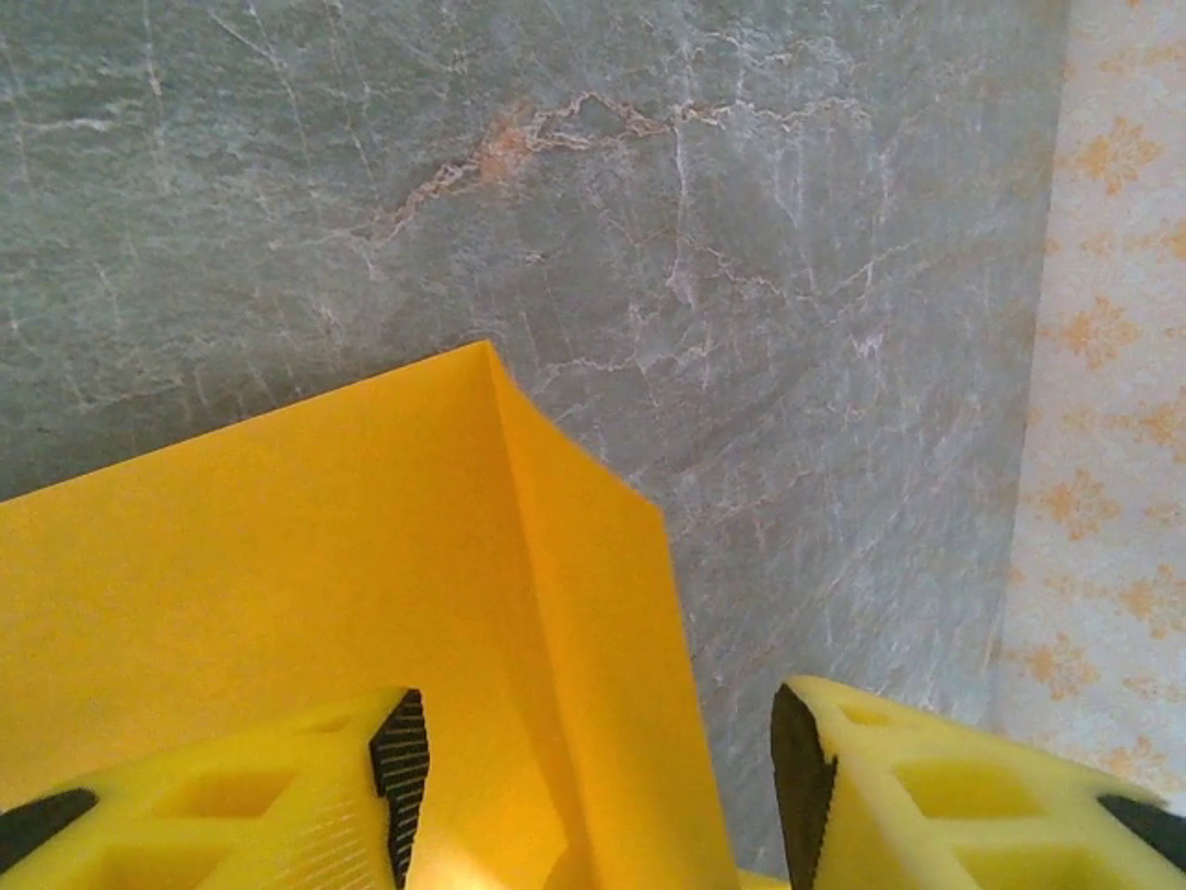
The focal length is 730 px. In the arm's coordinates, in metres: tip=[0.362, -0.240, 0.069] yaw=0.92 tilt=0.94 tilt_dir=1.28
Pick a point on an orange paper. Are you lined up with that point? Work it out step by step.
Orange paper: at (278, 575)
Where the gripper would land if lowered vertically: (364, 623)
Error right in the picture ≈ -0.014 m
Error up in the picture ≈ 0.012 m
Picture right, in the arm's axes = (cos(yaw), sin(yaw)) = (cos(0.92), sin(0.92)) = (0.606, 0.796)
Picture up, in the arm's axes = (-sin(yaw), cos(yaw)) = (-0.796, 0.606)
Move = error right × picture right + error up × picture up = -0.014 × (0.606, 0.796) + 0.012 × (-0.796, 0.606) = (-0.018, -0.004) m
Target = tip + move = (0.362, -0.240) + (-0.018, -0.004) = (0.344, -0.244) m
Length of the move = √((-0.018)² + (-0.004)²) = 0.018 m
Lined up (within 0.02 m)? 0.018 < 0.02, so yes
